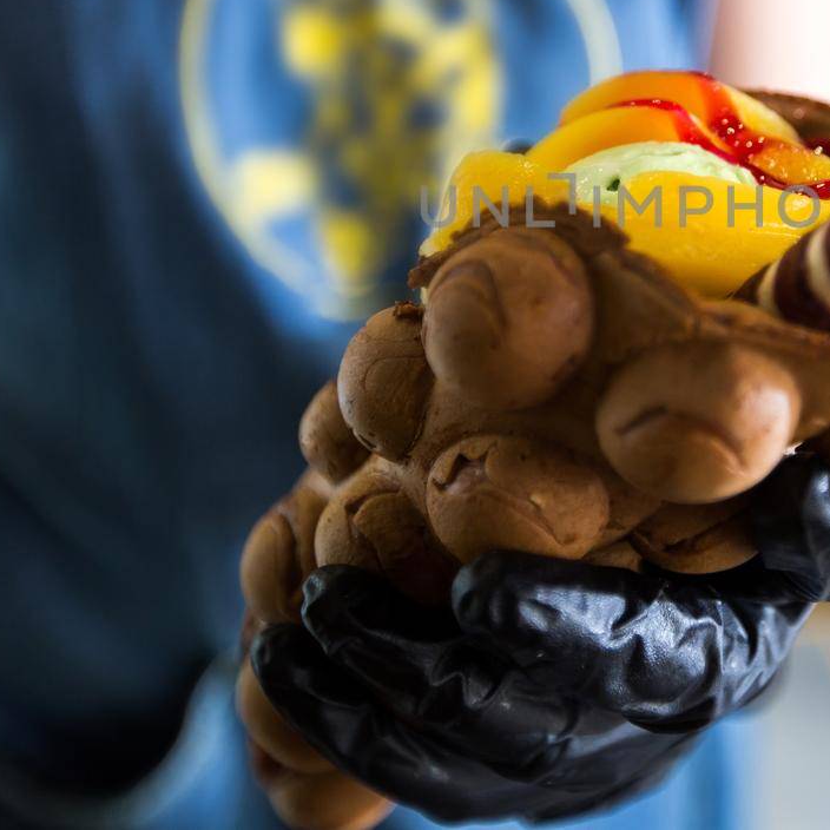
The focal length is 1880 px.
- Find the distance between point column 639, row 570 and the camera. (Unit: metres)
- Approx. 0.334 m
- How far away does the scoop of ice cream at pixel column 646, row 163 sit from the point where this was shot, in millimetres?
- Approx. 330 mm
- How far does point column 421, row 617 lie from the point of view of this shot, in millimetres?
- Approx. 330 mm
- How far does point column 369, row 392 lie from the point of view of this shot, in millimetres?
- Approx. 325 mm
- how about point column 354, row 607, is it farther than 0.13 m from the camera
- Yes
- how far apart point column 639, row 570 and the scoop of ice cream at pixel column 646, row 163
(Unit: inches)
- Approx. 2.8 in
